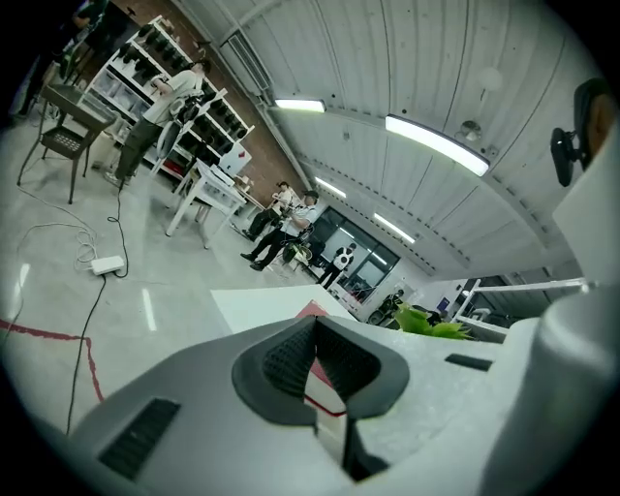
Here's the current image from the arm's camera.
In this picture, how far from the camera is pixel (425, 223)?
Approx. 269.5 centimeters
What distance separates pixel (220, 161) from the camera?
Approx. 255.4 centimeters
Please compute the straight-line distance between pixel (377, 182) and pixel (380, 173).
Approx. 30.7 centimeters
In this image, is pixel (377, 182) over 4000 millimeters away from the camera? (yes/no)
No
